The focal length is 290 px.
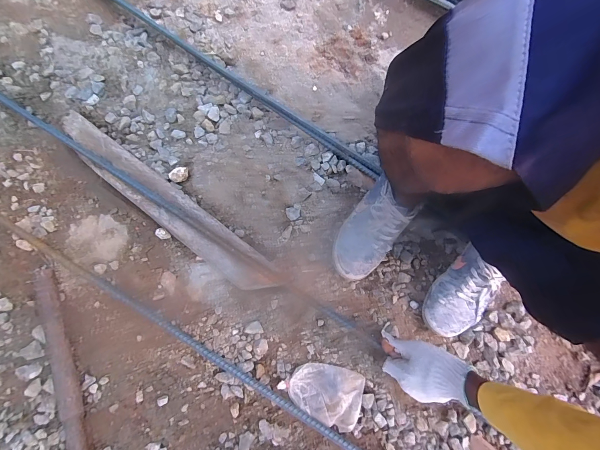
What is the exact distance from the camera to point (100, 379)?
535 millimetres

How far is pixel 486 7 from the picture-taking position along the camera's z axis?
0.140 metres

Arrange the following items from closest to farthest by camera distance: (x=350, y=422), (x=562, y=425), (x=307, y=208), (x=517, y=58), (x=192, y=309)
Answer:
(x=517, y=58) → (x=562, y=425) → (x=350, y=422) → (x=192, y=309) → (x=307, y=208)

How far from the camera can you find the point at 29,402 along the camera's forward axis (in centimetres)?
52.2

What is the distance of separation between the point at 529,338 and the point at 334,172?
1.685 ft

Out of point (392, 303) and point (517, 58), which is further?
point (392, 303)

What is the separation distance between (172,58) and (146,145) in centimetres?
22.9

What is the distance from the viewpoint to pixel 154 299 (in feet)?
1.872

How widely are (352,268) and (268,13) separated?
2.198ft

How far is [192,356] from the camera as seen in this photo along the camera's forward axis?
55.1cm

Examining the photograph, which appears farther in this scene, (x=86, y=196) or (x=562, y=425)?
(x=86, y=196)

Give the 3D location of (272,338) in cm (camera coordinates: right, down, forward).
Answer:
(-5.3, 22.2, 57.1)

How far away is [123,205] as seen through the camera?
0.622 metres

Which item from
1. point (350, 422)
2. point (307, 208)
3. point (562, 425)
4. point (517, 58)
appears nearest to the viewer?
point (517, 58)

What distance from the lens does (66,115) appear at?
65.9 cm

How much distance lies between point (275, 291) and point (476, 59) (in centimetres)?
52.3

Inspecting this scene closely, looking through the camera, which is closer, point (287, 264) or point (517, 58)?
point (517, 58)

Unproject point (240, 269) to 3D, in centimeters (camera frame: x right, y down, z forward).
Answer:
(-11.3, 8.5, 54.9)

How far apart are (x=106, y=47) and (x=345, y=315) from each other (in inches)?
33.18

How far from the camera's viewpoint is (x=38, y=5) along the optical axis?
0.722 meters

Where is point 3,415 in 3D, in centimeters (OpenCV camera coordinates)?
(-52.8, 33.8, 51.6)

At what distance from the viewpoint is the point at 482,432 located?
1.732 ft

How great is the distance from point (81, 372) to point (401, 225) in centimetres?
65.1
